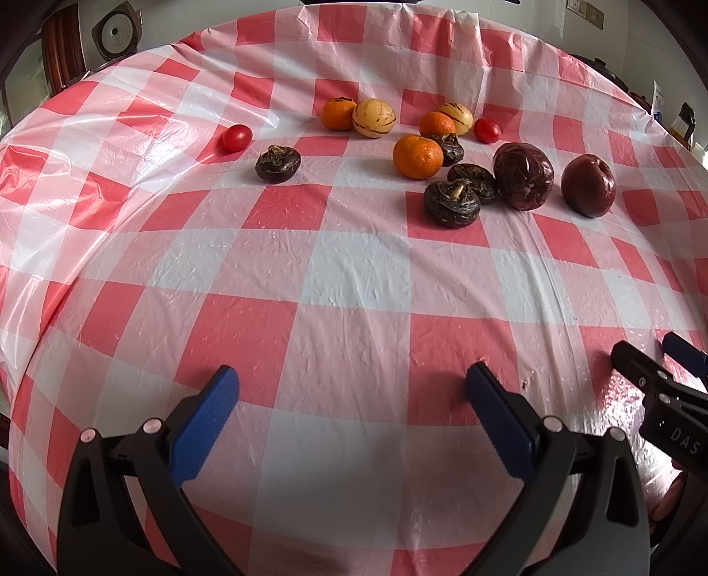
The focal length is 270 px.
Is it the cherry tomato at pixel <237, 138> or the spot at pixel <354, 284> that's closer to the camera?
the spot at pixel <354, 284>
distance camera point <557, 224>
about 0.186 metres
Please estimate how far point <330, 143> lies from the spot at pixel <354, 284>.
about 0.191 metres
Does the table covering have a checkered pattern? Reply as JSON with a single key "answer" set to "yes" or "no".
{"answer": "yes"}
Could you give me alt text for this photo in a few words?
Robot grippers facing assorted produce on a checkered tablecloth
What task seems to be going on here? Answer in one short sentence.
Robotic grippers seem to be set up to handle or sort the produce on the table.
